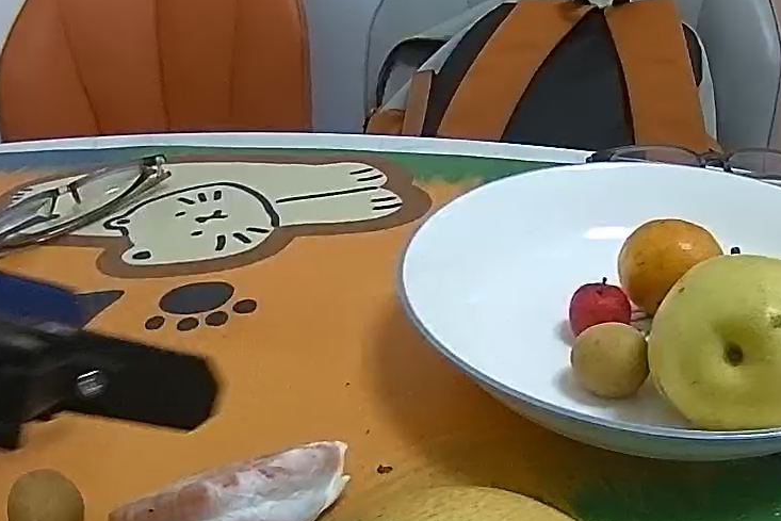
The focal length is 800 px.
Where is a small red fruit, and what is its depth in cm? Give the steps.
Location: (598, 307)
Edges: (568, 313), (630, 299)
Size in the image = sqrt((630 - 568)^2 + (313 - 299)^2) = 64 px
True size ≈ 2.4 cm
Distance from the camera = focal length * true size / size in the image = 800 * 2.4 / 64 = 30.0 cm
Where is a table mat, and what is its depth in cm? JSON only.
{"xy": [313, 368], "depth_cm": 31.1}
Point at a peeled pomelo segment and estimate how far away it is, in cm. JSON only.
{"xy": [230, 503], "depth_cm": 22.0}
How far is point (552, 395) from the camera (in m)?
0.276
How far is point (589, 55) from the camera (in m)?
0.713
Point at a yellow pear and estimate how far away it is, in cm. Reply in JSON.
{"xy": [745, 344], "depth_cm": 21.0}
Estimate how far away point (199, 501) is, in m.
0.217
